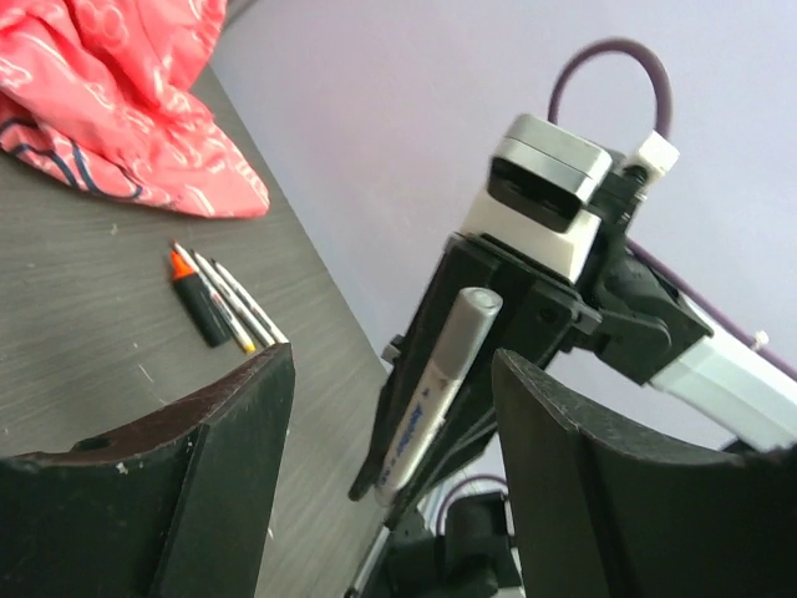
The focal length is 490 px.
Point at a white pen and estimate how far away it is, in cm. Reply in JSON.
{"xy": [477, 305], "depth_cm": 15.0}
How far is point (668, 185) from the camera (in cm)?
63.5
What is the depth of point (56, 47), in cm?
37.4
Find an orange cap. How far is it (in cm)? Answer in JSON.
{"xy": [181, 268], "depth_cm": 45.9}
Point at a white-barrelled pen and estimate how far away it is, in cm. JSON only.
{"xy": [222, 287], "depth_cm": 50.2}
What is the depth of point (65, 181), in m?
0.387
